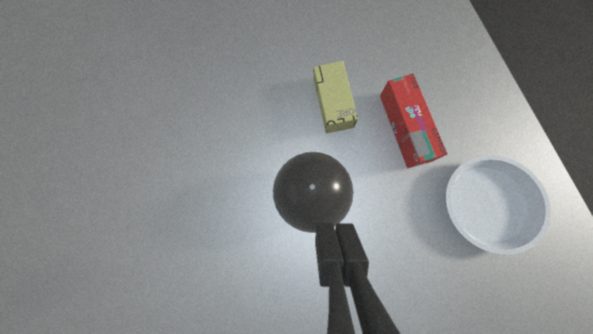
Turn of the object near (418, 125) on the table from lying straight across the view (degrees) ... 75
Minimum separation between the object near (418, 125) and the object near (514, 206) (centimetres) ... 1.7
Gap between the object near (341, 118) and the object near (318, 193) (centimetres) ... 3.1
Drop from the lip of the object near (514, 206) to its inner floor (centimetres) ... 1.1
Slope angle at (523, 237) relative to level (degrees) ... 66
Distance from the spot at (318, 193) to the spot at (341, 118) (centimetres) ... 8.7
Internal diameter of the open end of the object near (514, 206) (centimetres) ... 7.6
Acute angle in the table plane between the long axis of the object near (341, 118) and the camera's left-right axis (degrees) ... 79
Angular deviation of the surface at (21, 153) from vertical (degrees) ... 90
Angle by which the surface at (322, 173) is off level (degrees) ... 23
